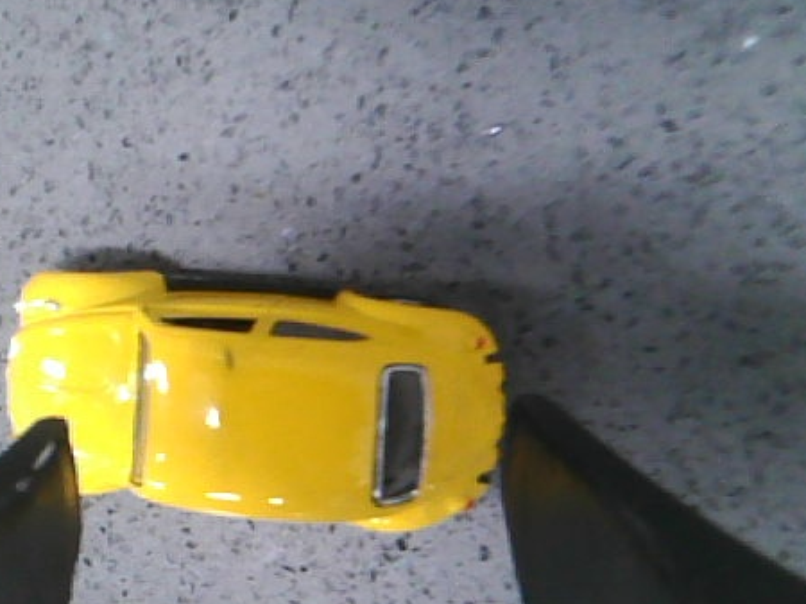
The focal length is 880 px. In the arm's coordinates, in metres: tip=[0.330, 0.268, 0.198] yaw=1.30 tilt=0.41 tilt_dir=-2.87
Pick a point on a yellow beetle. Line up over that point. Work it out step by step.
Yellow beetle: at (235, 400)
Where the gripper would land: (361, 399)
Offset right in the picture ≈ -0.024 m
Offset up in the picture ≈ 0.001 m
Picture right, in the arm's axes = (cos(yaw), sin(yaw)) = (cos(1.30), sin(1.30)) = (0.267, 0.964)
Picture up, in the arm's axes = (-sin(yaw), cos(yaw)) = (-0.964, 0.267)
Move = offset right · picture right + offset up · picture up = -0.024 · (0.267, 0.964) + 0.001 · (-0.964, 0.267) = (-0.007, -0.023) m
New position = tip + move = (0.330, 0.268) + (-0.007, -0.023) = (0.323, 0.245) m
Length of the move = √((-0.007)² + (-0.023)²) = 0.024 m
Lined up before moving (within 0.02 m)? 0.024 ≥ 0.02, so no
